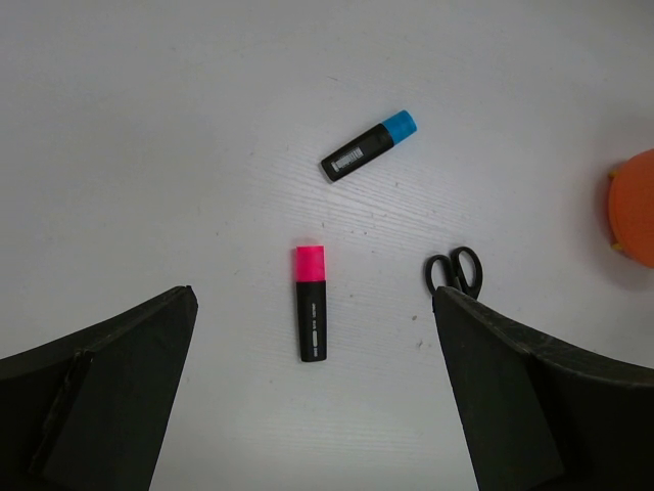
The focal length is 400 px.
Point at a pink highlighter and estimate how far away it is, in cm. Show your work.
Location: (310, 260)
Edge pixels: (310, 247), (313, 361)
Apparent span = √((313 − 310)² + (361 − 247)²) = 114 px
Actual span ≈ 10.2 cm
Depth = focal length × actual span ÷ apparent span = 400 × 10.2 ÷ 114 = 35.8 cm
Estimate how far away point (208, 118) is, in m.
0.358
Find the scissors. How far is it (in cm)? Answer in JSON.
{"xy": [453, 270], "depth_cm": 40.9}
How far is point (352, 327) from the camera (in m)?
0.381
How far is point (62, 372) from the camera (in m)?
0.076
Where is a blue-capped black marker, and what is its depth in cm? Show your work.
Location: (378, 140)
Edge pixels: (362, 135), (375, 157)
Apparent span = √((375 − 362)² + (157 − 135)²) = 26 px
Actual span ≈ 2.4 cm
Depth = focal length × actual span ÷ apparent span = 400 × 2.4 ÷ 26 = 36.9 cm
